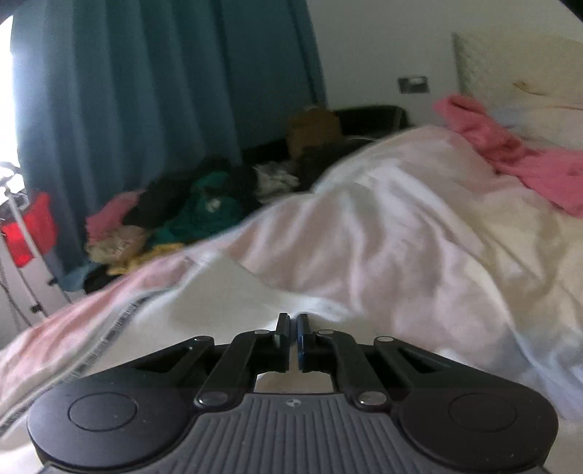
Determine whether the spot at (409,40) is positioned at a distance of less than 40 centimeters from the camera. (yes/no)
No

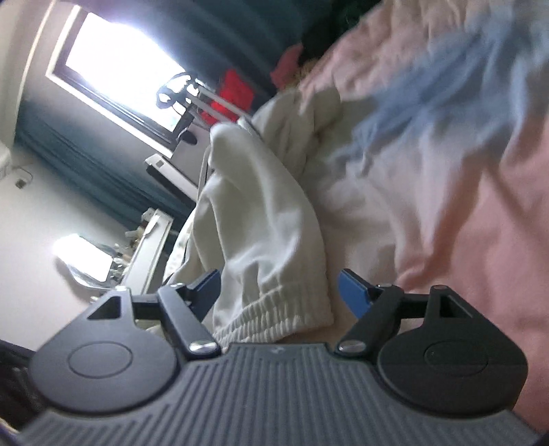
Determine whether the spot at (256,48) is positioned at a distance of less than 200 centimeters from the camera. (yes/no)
Yes

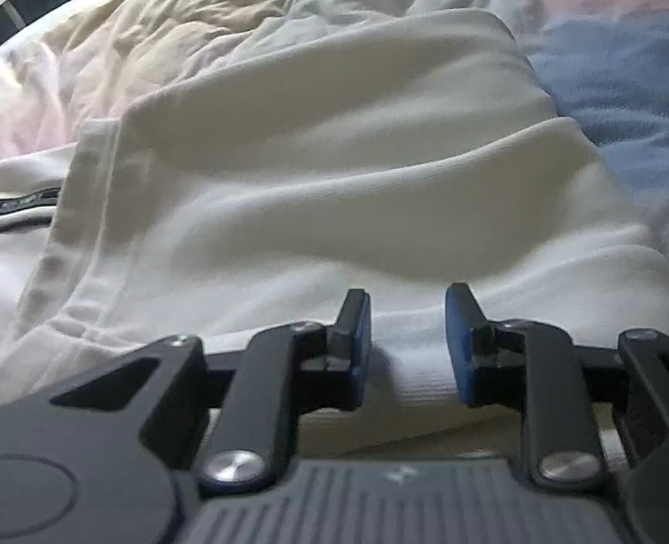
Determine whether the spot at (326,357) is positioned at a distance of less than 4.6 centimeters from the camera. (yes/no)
No

